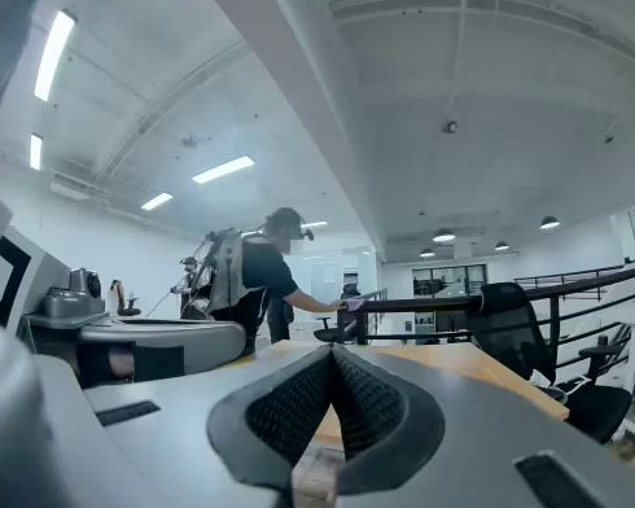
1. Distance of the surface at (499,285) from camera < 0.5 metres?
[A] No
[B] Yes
A
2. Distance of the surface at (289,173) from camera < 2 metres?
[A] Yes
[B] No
B
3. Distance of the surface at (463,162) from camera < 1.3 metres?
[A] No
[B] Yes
A
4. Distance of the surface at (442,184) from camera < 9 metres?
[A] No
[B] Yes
B
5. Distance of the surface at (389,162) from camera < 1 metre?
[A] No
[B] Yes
A
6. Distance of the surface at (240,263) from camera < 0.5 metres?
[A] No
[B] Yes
A
